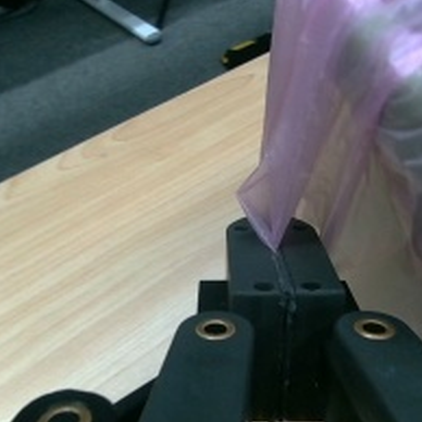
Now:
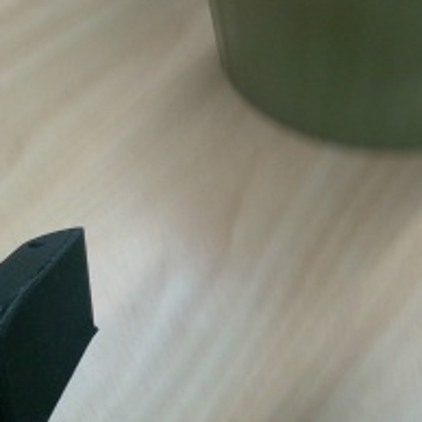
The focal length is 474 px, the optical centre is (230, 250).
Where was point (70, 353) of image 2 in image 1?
on the gripper
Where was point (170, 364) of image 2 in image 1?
out of view
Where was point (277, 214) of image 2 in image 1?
out of view
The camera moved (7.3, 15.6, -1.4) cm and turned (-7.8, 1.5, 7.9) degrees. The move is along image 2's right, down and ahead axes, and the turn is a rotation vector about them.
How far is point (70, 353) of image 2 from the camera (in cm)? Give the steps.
In image 1: it moves with the camera, so can't triangulate
Depth by eye ≈ 8.5 cm
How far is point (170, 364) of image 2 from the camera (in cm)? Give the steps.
In image 1: out of view, so can't triangulate
Depth by eye ≈ 16.4 cm
